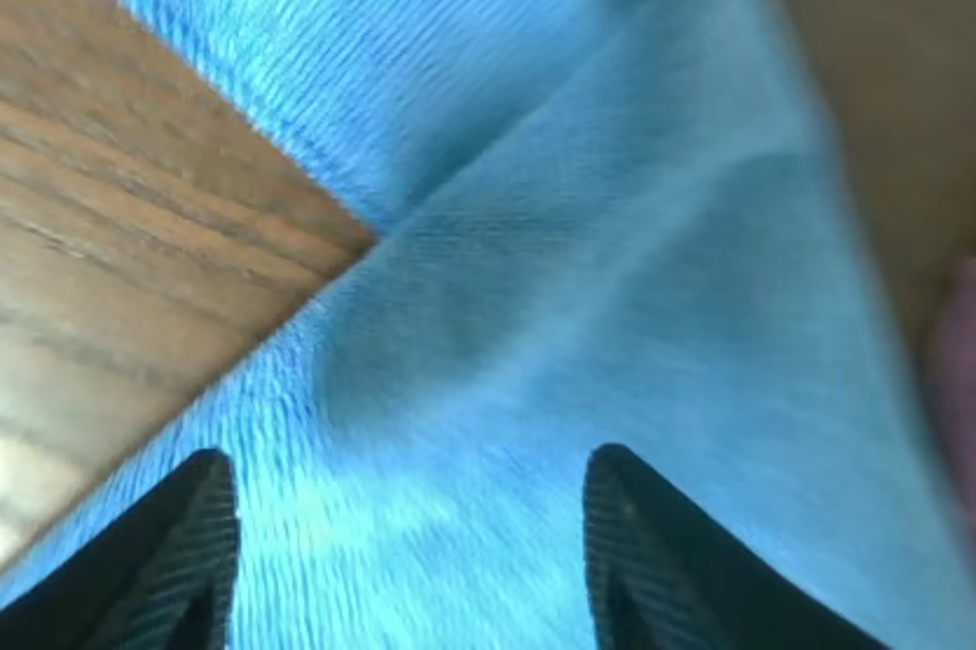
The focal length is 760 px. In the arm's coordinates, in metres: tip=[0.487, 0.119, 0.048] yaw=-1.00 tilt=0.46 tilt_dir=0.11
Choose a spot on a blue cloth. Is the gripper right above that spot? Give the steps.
Blue cloth: at (492, 38)
Where the gripper would land: (338, 393)
Gap right in the picture ≈ 0.030 m
Gap up in the picture ≈ 0.071 m
Picture right, in the arm's axes = (cos(yaw), sin(yaw)) = (cos(-1.00), sin(-1.00)) = (0.540, -0.841)
Picture up, in the arm's axes = (-sin(yaw), cos(yaw)) = (0.841, 0.540)
Move = gap right × picture right + gap up × picture up = 0.030 × (0.540, -0.841) + 0.071 × (0.841, 0.540) = (0.076, 0.013) m
New position = tip + move = (0.487, 0.119) + (0.076, 0.013) = (0.563, 0.132) m
Distance to move = √(0.076² + 0.013²) = 0.077 m
Lined up (within 0.02 m)? 0.077 ≥ 0.02, so no
